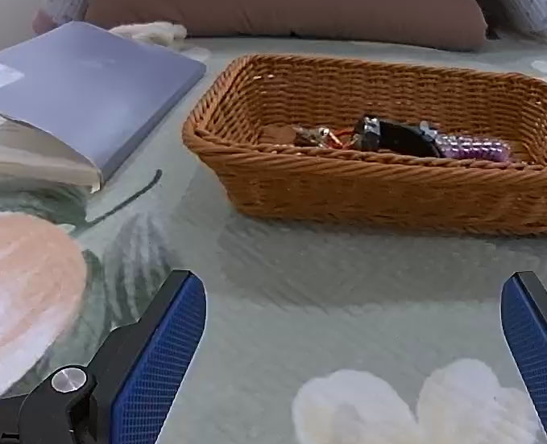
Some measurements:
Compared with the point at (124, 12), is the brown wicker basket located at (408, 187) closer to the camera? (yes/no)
yes
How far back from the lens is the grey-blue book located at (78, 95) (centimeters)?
That's 40.6 cm.
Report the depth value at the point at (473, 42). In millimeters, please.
Looks like 662 mm.
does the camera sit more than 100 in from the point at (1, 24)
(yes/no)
no
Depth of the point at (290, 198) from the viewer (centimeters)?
Maybe 30.3 cm.
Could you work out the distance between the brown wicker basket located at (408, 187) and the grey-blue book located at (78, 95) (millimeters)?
Around 295 mm, point to point.
